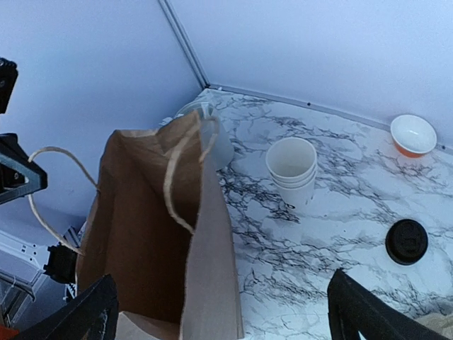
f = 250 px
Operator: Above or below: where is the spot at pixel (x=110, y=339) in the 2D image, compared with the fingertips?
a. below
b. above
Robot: a. below
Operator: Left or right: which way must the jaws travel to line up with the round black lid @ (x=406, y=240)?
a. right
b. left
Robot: a. right
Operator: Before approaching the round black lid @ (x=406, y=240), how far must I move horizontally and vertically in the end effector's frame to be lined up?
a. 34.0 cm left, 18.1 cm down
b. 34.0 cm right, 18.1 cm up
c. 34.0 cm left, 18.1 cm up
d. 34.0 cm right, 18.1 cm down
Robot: d. 34.0 cm right, 18.1 cm down
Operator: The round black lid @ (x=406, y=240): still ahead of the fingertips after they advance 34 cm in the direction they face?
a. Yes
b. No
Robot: b. No
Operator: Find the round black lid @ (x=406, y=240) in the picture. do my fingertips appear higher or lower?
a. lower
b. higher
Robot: a. lower
